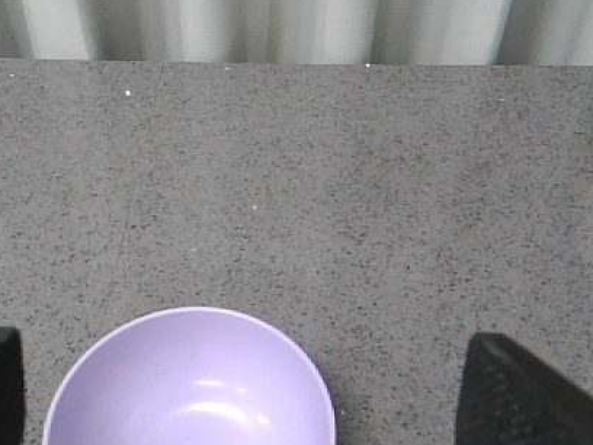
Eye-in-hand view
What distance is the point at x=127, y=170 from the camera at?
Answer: Depth: 55.2 centimeters.
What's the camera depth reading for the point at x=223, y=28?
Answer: Close to 65.4 centimeters.
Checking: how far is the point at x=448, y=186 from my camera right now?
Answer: The point at x=448, y=186 sits about 55.4 centimeters away.
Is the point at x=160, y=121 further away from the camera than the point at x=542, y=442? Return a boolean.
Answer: True
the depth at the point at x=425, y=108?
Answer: I'd estimate 62.6 centimeters.
